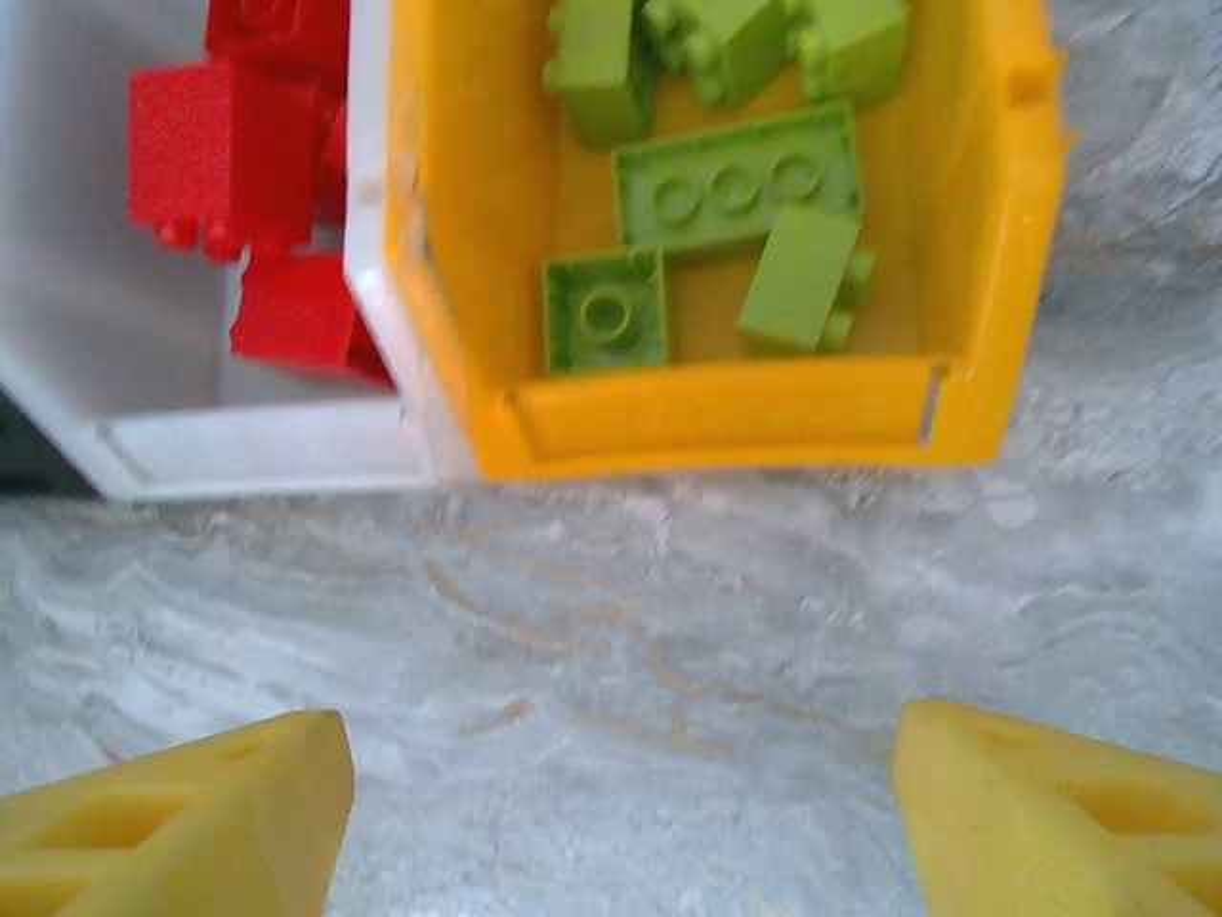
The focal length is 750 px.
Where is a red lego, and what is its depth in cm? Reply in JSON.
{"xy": [298, 316], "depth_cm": 20.5}
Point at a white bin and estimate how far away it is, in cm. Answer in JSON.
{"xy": [117, 362], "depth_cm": 20.8}
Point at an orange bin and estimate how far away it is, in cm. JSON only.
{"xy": [499, 191], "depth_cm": 17.7}
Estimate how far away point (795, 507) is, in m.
0.199
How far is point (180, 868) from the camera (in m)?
0.060
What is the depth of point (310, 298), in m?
0.205
